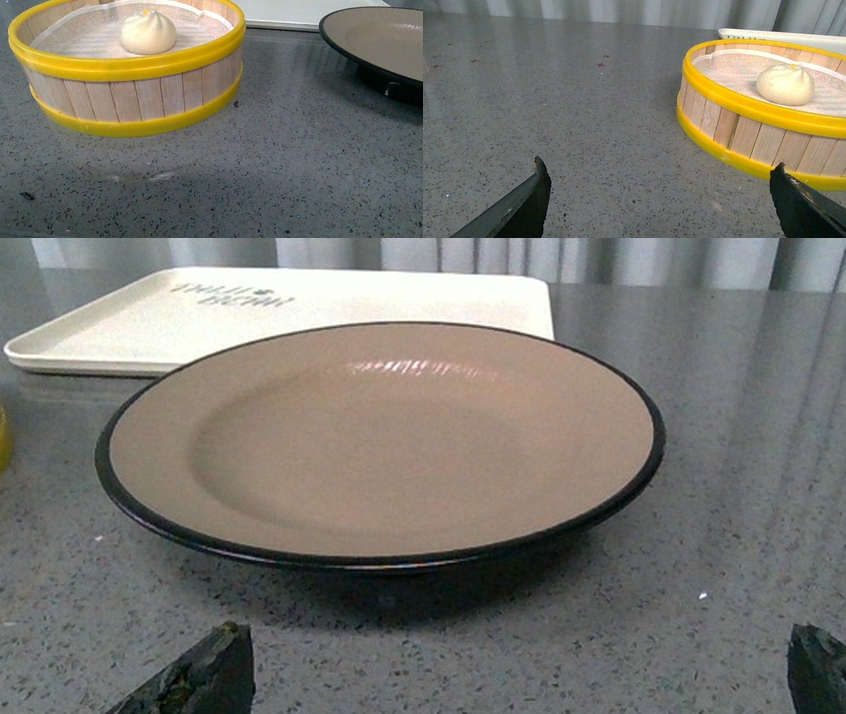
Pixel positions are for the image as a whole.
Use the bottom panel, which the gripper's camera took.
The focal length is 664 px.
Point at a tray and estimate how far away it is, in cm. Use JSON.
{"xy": [278, 313], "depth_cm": 57.6}
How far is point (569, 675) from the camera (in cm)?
21.5
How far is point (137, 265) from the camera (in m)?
0.750
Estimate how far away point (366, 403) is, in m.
0.343
